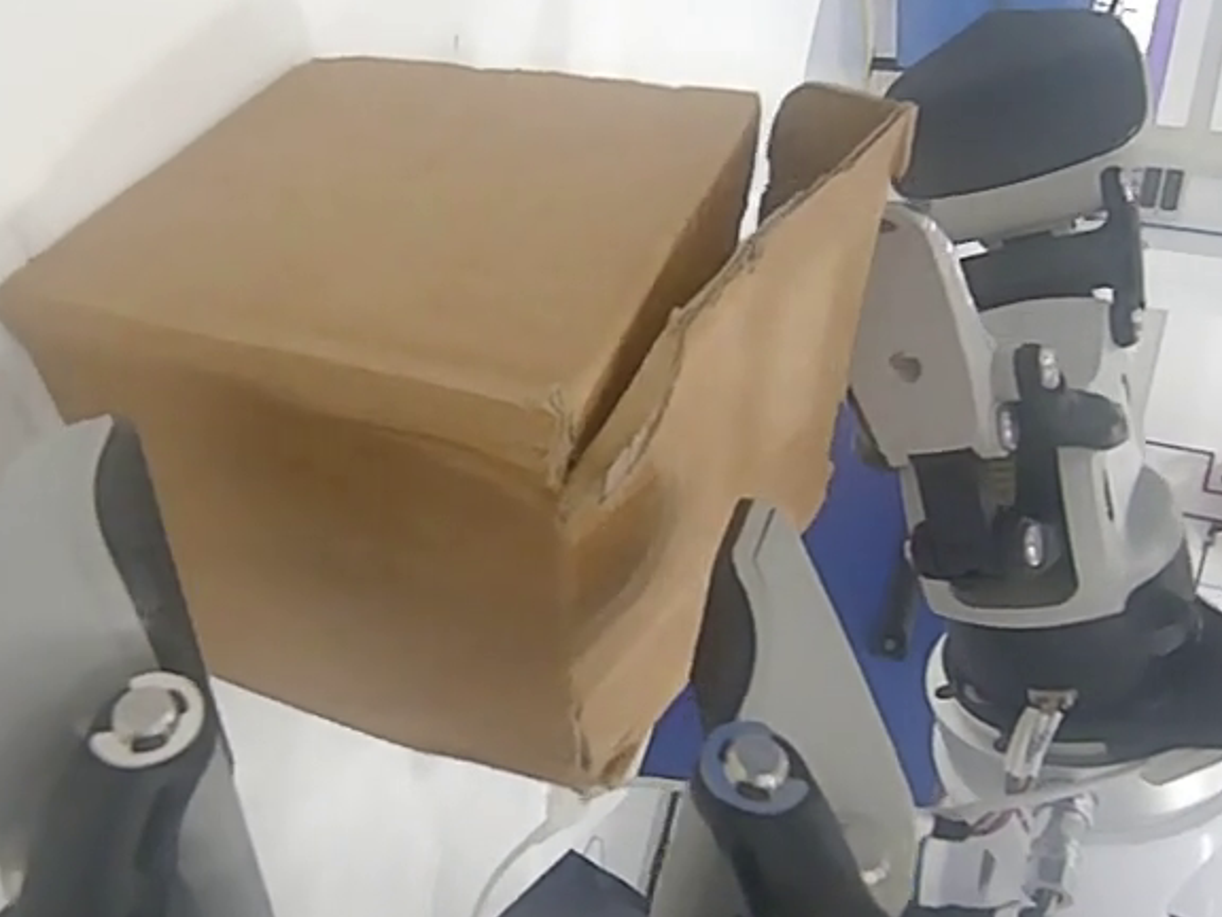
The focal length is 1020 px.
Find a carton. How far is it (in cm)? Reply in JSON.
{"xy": [416, 336], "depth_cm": 11.4}
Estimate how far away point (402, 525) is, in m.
0.121
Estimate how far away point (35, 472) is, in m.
0.107
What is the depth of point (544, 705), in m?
0.133
